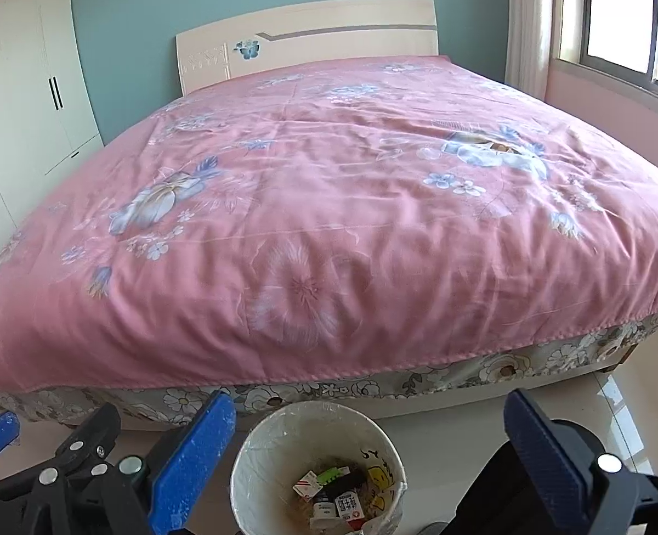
Depth-wise, the surface at (440,104) exceeds the surface at (339,170) by 31.1 centimeters.
Along the camera's viewing axis, the surface at (145,258) is 39.2 centimeters out.
How much farther the surface at (386,468) is than the surface at (639,260) from the camera: 13.5 centimeters.
Measured from the camera, the surface at (378,245) is 36.1 centimeters away.
